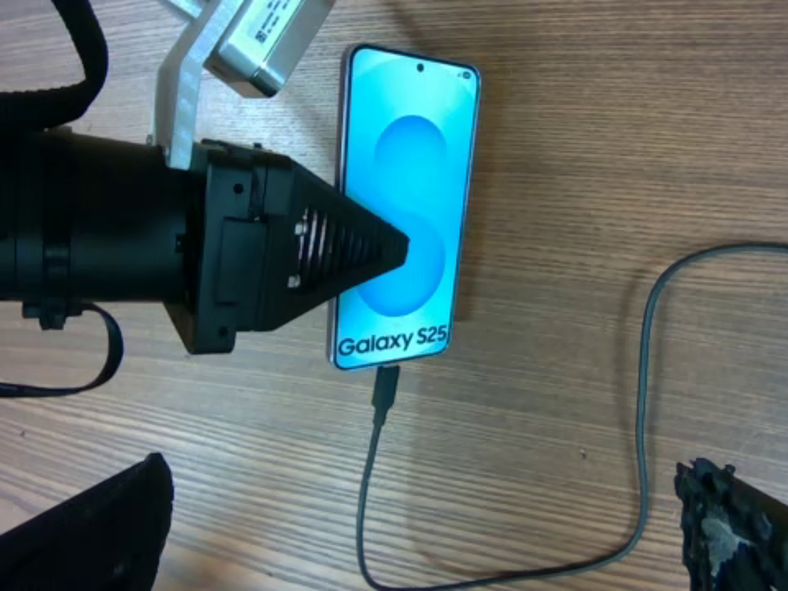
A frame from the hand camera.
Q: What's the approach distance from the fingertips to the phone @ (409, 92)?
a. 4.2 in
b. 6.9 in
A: b. 6.9 in
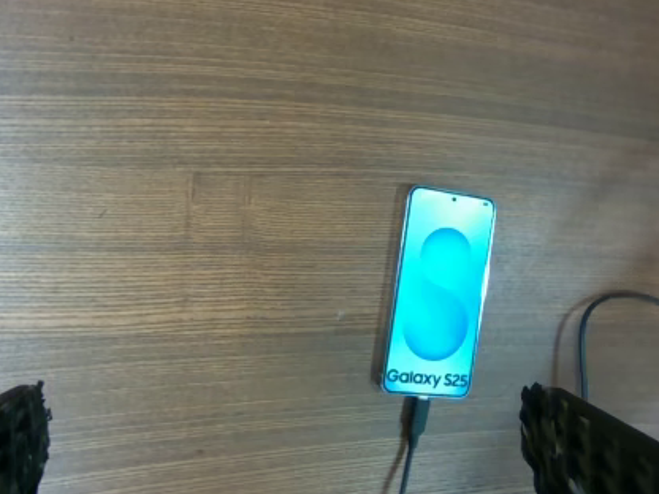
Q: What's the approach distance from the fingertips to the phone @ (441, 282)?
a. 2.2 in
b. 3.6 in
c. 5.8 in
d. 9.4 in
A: d. 9.4 in
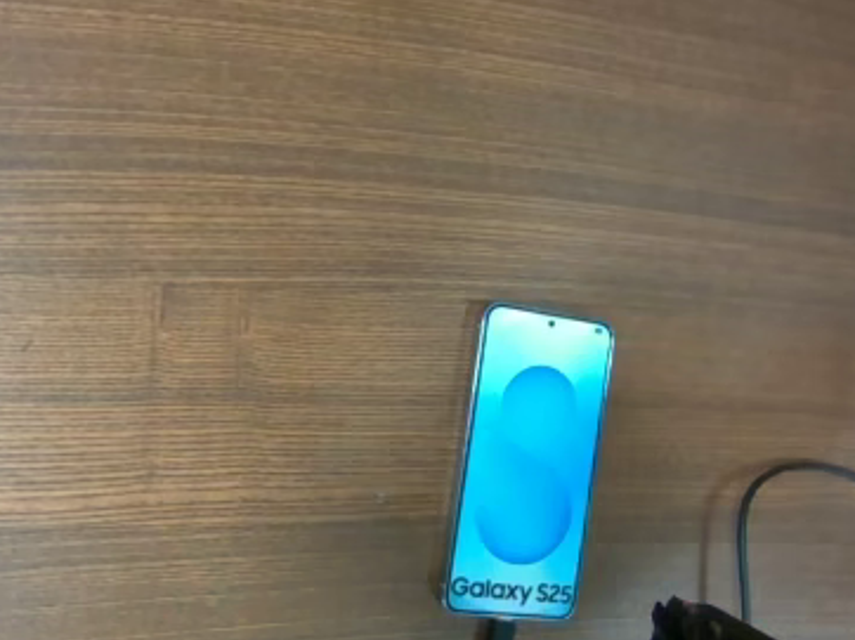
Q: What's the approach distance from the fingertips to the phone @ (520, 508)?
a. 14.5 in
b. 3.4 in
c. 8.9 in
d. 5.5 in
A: c. 8.9 in
